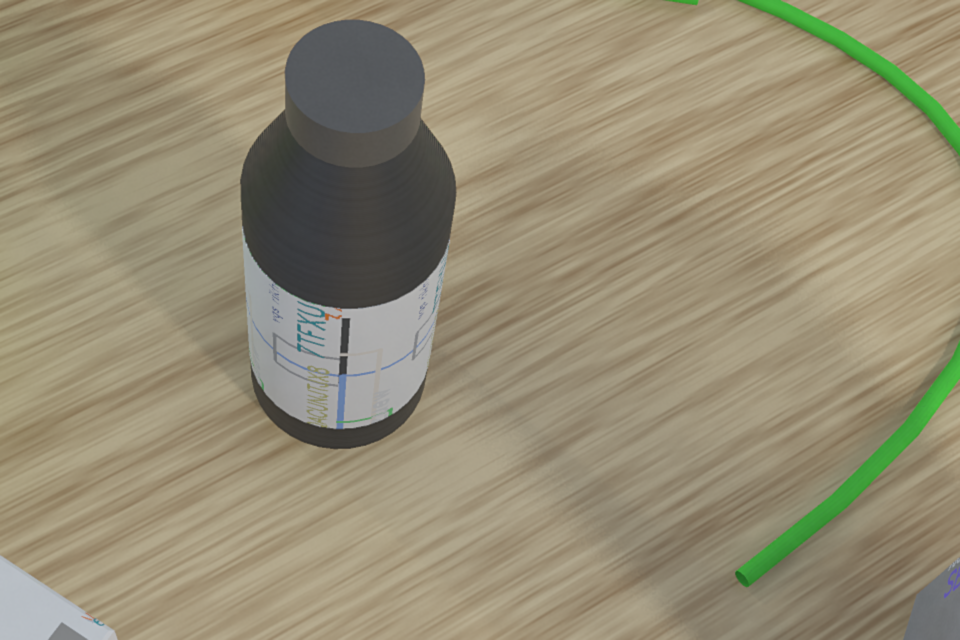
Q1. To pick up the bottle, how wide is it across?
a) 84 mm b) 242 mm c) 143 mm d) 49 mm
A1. d

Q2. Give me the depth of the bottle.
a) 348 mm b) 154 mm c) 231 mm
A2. a

